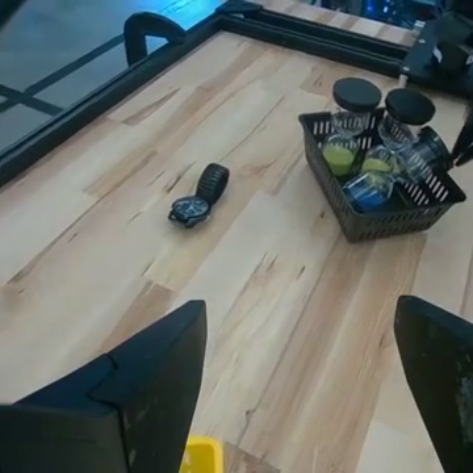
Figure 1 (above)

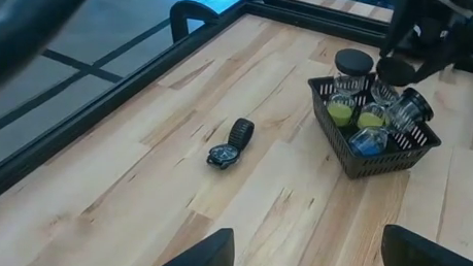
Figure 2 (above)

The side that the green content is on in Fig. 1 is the right.
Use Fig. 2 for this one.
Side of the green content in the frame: right.
